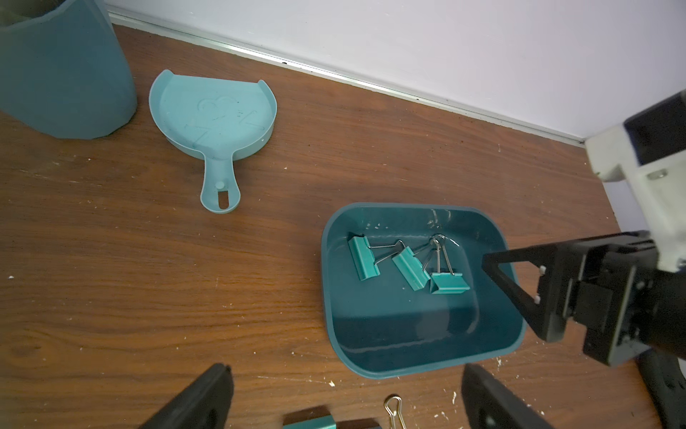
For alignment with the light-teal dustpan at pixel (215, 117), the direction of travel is left.
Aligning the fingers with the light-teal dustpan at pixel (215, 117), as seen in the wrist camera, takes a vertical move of 7 cm up.
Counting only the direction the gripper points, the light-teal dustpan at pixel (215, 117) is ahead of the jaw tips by 28 cm.
